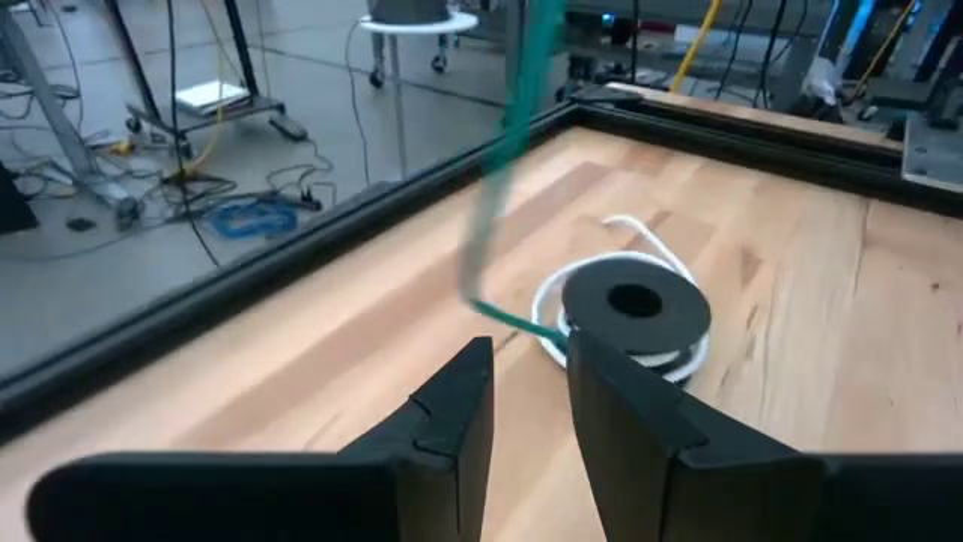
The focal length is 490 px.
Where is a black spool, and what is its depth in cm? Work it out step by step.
Position in the image: (634, 303)
Opposite edges: (574, 272), (699, 339)
Size in pixels = sqrt((699 - 574)^2 + (339 - 272)^2) = 142 px
Real size: about 6.7 cm
Distance from the camera = focal length * real size / size in pixels = 490 * 6.7 / 142 = 23.1 cm
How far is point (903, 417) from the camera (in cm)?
21.7
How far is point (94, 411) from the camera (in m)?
0.214
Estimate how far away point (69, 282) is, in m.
1.519
